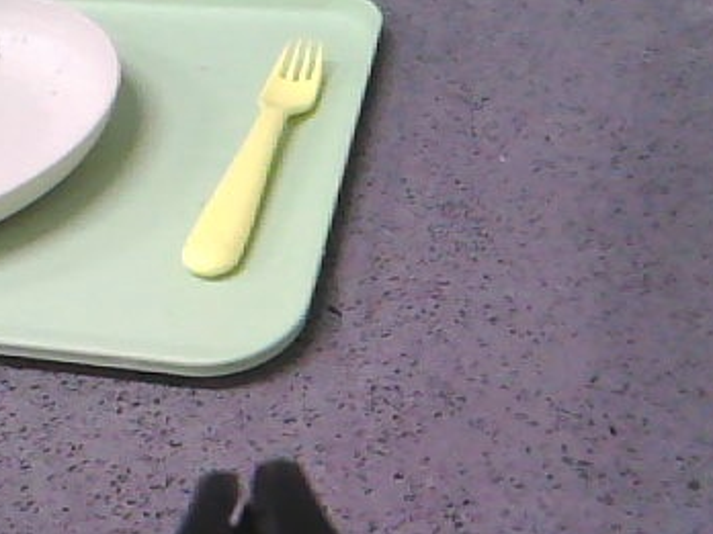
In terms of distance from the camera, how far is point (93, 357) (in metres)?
0.326

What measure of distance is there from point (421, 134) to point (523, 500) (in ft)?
0.624

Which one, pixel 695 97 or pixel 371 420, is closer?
pixel 371 420

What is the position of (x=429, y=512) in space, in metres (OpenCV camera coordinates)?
(0.021, 0.071, 0.295)

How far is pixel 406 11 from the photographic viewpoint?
52.5cm

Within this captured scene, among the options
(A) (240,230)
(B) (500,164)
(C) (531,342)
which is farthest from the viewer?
(B) (500,164)

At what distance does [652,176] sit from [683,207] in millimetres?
21

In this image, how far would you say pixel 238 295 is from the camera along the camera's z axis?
36.1 centimetres

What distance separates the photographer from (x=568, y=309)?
1.172ft

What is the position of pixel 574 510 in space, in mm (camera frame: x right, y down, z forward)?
(61, 69, 296)

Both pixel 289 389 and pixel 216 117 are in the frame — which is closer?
pixel 289 389

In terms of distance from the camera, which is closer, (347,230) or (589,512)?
(589,512)

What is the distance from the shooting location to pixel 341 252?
1.252ft

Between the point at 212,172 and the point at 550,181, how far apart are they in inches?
5.40

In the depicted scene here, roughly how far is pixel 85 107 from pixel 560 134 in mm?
210

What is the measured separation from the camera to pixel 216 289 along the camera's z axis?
365 mm

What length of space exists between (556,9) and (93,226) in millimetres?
265

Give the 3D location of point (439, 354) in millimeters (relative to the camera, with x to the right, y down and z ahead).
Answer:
(27, 29, 342)

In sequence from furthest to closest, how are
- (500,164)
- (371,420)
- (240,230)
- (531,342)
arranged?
(500,164)
(240,230)
(531,342)
(371,420)

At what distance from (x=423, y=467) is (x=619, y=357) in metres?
0.079

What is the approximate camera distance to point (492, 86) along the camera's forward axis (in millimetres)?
468

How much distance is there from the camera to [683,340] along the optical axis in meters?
0.346

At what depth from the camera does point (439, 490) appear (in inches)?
11.84
